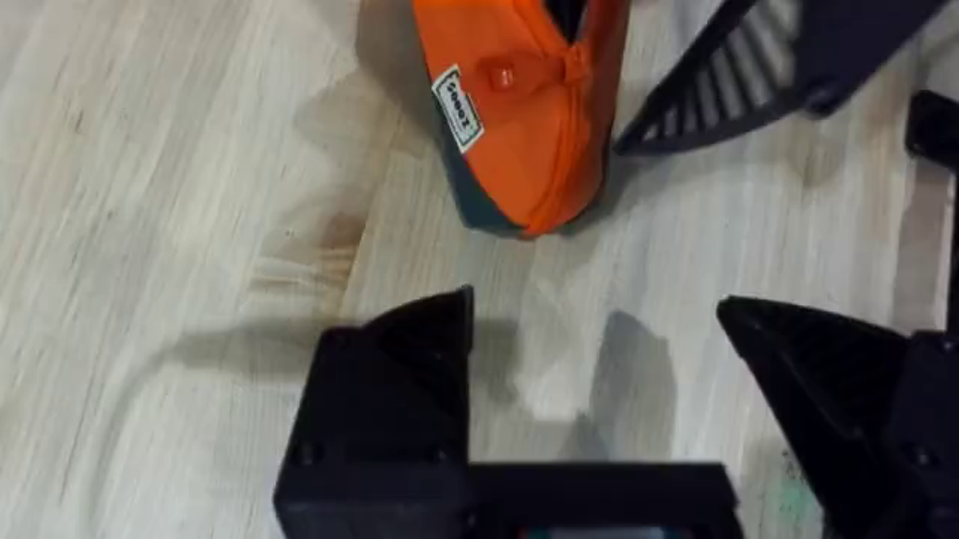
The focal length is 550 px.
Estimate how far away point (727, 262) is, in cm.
32.0
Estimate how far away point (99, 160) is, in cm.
26.8
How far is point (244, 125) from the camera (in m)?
0.285
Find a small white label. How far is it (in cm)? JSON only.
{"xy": [457, 105], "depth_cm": 26.3}
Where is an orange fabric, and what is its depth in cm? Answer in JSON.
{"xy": [541, 83], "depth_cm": 22.4}
